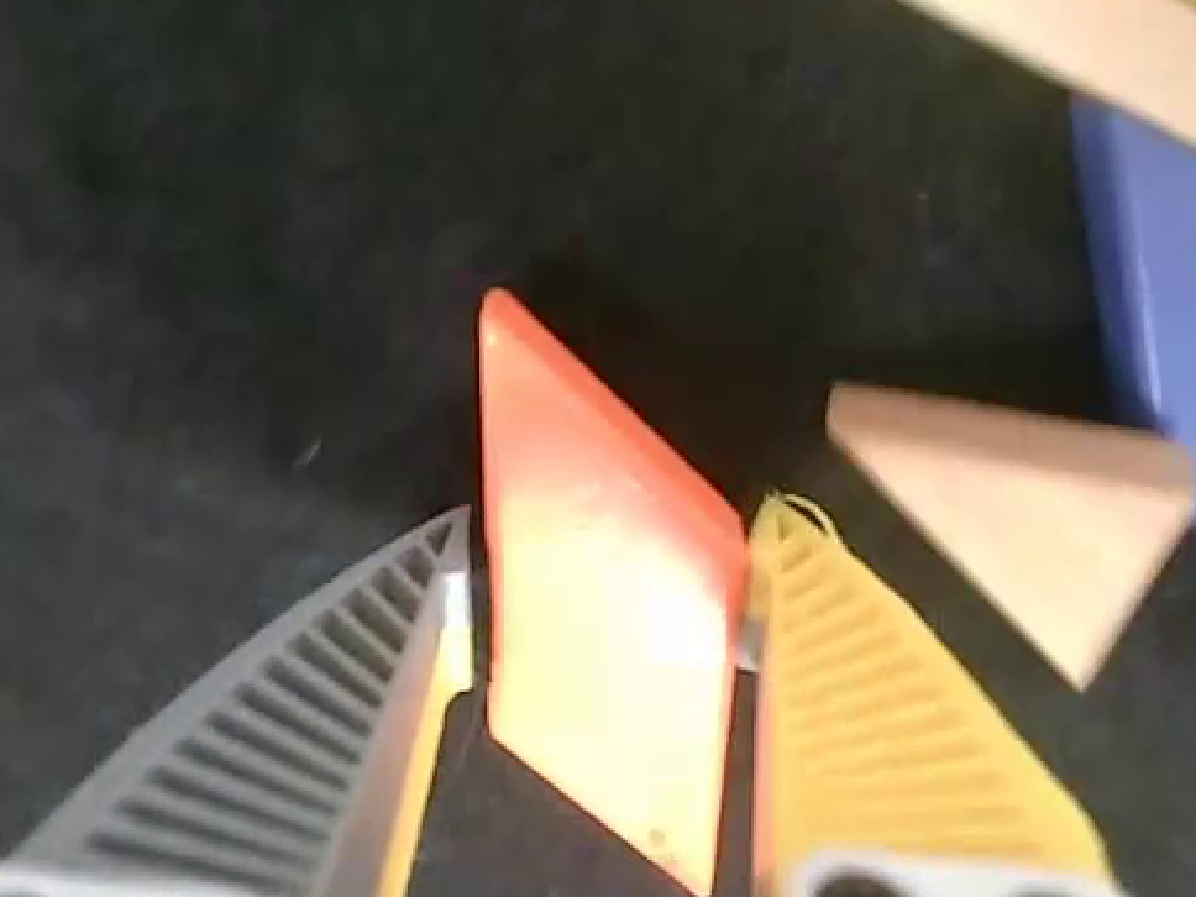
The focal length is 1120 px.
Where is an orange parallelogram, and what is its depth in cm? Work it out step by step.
Pixel: (621, 559)
Edge pixels: (493, 596), (743, 588)
Size in the image = √((743 − 493)² + (596 − 588)²) = 250 px
Actual size ≈ 2.6 cm
Distance = focal length × actual size / size in the image = 1120 × 2.6 / 250 = 11.6 cm
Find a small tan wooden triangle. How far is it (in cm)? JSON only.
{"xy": [1058, 510], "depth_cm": 11.4}
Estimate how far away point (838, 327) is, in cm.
11.3
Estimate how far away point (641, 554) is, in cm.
11.3
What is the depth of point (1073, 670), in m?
0.124
